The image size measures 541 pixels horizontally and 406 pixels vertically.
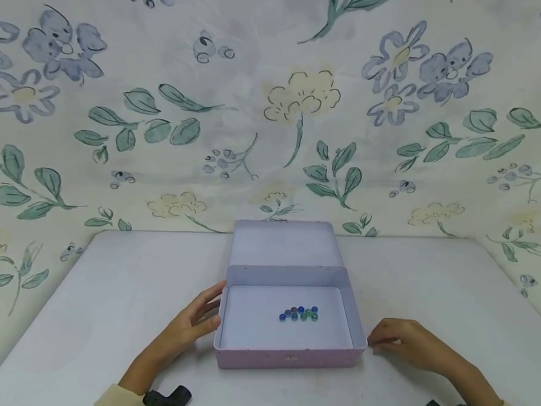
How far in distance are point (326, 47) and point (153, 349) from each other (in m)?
0.57

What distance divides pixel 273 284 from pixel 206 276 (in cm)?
15.9

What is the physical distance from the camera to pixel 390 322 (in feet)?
1.64

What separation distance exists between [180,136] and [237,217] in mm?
252

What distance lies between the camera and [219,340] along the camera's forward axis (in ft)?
1.72

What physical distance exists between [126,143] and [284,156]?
0.30 metres

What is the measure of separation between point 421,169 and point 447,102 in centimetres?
15.8

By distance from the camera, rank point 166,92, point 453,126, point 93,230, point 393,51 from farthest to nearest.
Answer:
point 93,230 > point 453,126 > point 166,92 > point 393,51

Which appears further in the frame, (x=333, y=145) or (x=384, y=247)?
(x=384, y=247)

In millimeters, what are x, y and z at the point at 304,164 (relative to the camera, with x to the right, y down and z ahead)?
(70, -88, 581)

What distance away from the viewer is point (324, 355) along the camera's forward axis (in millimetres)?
463

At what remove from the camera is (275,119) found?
513 millimetres

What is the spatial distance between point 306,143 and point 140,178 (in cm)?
35.5

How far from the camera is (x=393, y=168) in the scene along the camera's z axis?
0.60 m

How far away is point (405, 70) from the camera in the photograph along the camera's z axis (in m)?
0.46

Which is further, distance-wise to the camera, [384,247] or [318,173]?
[384,247]

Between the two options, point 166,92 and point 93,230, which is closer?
point 166,92

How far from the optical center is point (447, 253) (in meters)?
0.70

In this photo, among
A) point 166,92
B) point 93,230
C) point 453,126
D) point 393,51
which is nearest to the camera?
point 393,51

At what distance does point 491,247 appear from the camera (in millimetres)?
694

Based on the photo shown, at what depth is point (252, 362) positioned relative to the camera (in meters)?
0.47

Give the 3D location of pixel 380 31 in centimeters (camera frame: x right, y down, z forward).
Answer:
(16.5, -28.5, 41.4)

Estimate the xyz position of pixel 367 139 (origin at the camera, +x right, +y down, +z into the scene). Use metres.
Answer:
(0.195, -0.142, 0.558)
